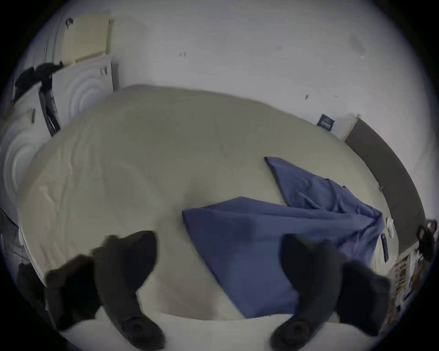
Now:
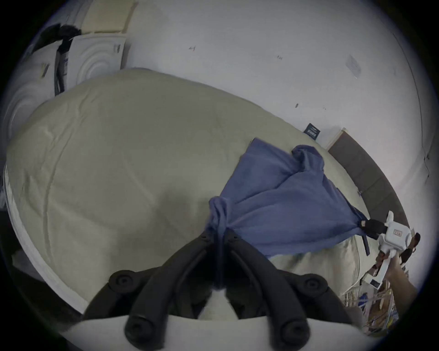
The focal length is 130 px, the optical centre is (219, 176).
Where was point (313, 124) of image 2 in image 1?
[326, 115]
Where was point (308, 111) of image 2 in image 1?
[318, 101]
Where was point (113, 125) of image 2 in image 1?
[107, 190]
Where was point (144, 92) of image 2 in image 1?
[135, 125]
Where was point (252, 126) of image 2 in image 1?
[265, 143]
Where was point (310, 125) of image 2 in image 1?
[323, 116]
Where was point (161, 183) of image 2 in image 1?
[173, 269]
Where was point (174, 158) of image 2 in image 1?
[179, 234]
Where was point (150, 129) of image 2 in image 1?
[146, 191]
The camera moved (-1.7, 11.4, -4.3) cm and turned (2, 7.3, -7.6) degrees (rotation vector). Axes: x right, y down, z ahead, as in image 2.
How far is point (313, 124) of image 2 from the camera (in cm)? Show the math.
In image 1: (326, 115)
Lens distortion: too large to triangulate
Depth ≈ 98.0 cm
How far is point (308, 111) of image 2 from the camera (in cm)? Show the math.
In image 1: (318, 101)
Lens distortion: too large to triangulate
Depth ≈ 90.9 cm
